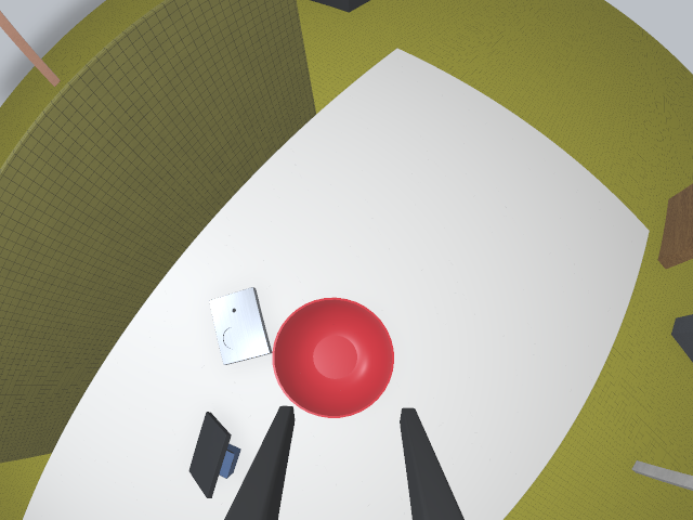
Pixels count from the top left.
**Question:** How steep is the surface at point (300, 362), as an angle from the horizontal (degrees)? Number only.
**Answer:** 36

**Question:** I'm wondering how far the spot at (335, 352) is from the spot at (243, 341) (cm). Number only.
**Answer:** 13.9

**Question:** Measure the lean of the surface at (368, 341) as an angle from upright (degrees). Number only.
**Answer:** 50

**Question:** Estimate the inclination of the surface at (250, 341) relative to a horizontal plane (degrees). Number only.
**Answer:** 0

